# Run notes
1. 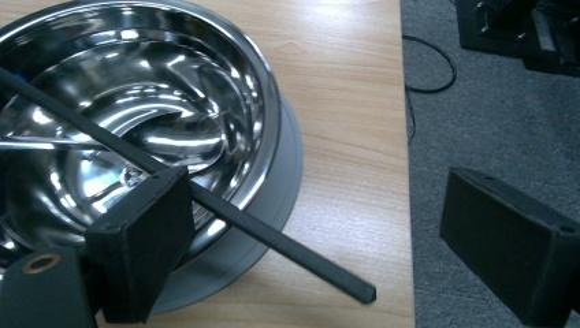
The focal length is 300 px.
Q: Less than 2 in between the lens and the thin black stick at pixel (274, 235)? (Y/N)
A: N.
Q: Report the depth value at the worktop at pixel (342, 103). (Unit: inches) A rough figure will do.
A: The worktop at pixel (342, 103) has a depth from the camera of 7 in.
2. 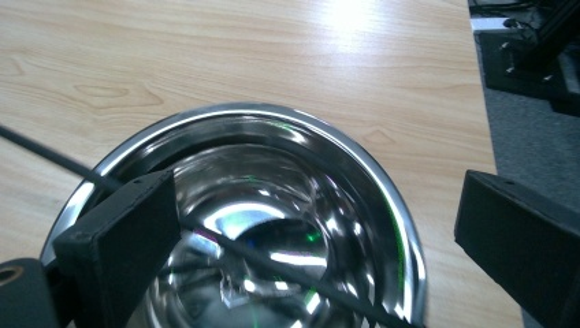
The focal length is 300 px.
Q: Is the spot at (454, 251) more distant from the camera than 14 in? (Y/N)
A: N.
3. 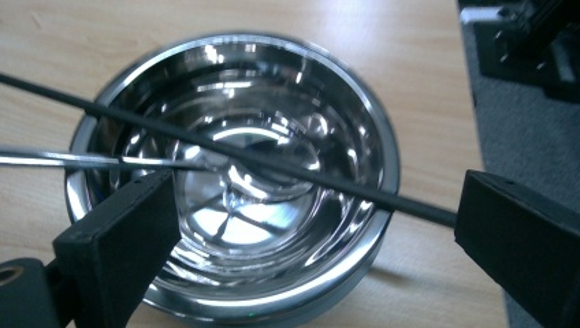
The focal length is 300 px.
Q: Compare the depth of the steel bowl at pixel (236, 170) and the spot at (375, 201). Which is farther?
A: Ranking the steel bowl at pixel (236, 170) and the spot at (375, 201) by depth, the farther comes out as the steel bowl at pixel (236, 170).
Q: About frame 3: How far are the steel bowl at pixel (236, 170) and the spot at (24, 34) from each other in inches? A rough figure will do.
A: distance from the steel bowl at pixel (236, 170) to the spot at (24, 34) is roughly 8 in
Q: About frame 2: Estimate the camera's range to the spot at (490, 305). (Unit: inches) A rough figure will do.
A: The estimated depth of the spot at (490, 305) from the camera is 6 in.
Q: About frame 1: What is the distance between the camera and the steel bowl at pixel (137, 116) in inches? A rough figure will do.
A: The camera's distance to the steel bowl at pixel (137, 116) comes out to 6 in.
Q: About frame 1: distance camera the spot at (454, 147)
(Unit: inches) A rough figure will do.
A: The depth of the spot at (454, 147) is 37 in.
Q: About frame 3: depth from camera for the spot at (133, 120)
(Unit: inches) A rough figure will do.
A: The z-distance from the camera to the spot at (133, 120) is 5 in.
